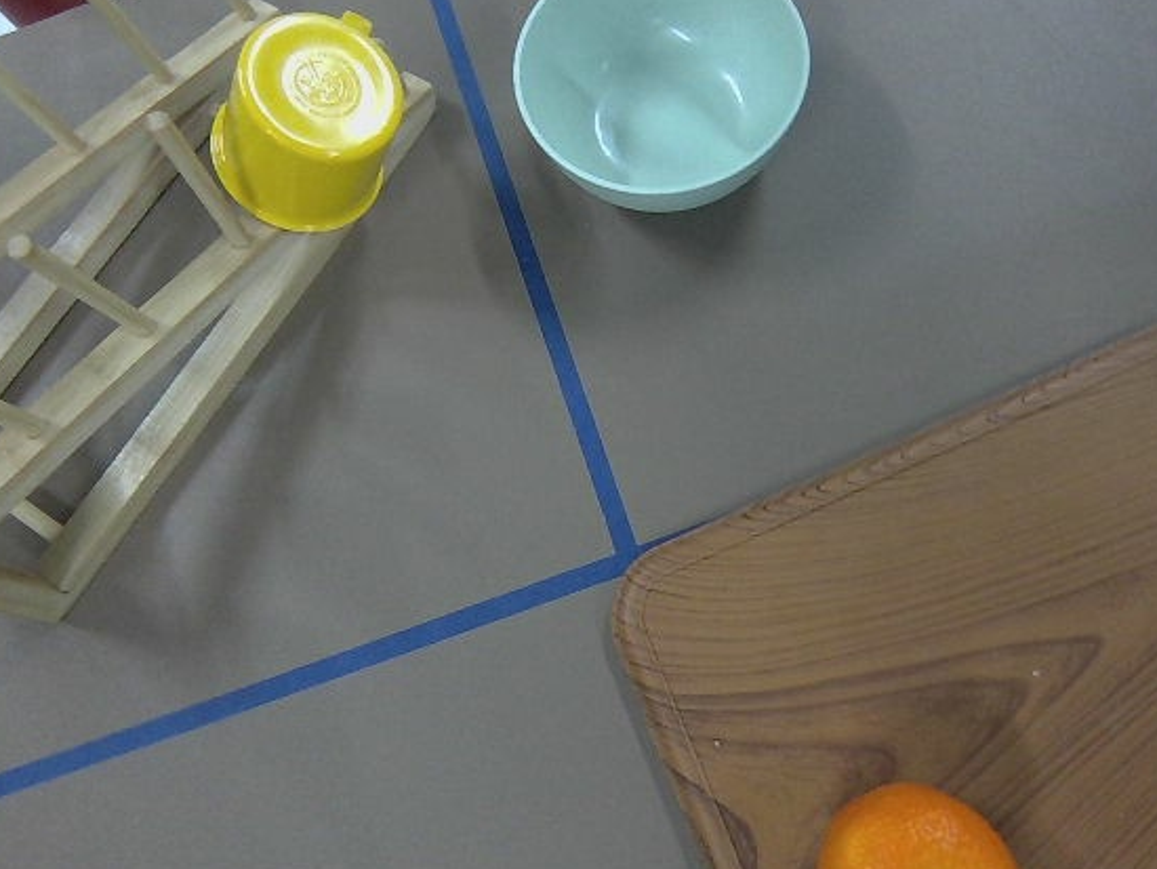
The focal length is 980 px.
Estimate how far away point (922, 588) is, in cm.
40.9
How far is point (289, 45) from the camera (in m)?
0.385
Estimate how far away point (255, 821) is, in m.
0.411
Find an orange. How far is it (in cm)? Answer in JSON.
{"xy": [916, 846], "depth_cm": 33.3}
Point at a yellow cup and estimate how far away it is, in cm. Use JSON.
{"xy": [312, 118], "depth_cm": 38.6}
